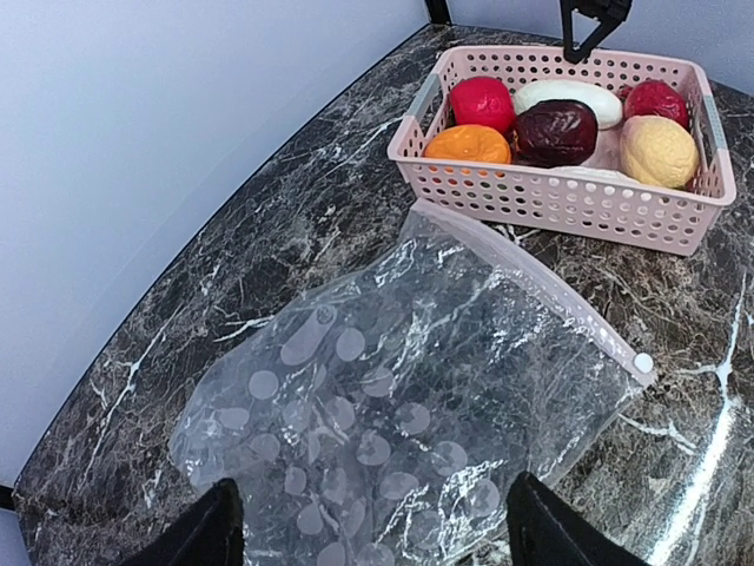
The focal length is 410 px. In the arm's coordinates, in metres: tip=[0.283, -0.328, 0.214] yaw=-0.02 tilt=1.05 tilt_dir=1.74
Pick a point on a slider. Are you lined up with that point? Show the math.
Slider: at (643, 363)
Spot straight below the gripper: (463, 513)
Gap right in the picture: about 0.150 m
Gap up in the picture: about 0.085 m
Picture right, in the arm's axes = (cos(yaw), sin(yaw)) = (cos(-0.02), sin(-0.02)) = (1.000, -0.020)
Picture up, in the arm's axes = (-sin(yaw), cos(yaw)) = (0.020, 1.000)
Move = gap right * picture right + gap up * picture up = 0.150 * (1.000, -0.020) + 0.085 * (0.020, 1.000) = (0.152, 0.082) m
Target = tip + move = (0.283, -0.328) + (0.152, 0.082) = (0.435, -0.246) m
Distance to move = sqrt(0.152^2 + 0.082^2) = 0.173 m
Lined up (within 0.02 m)? 0.173 >= 0.02, so no
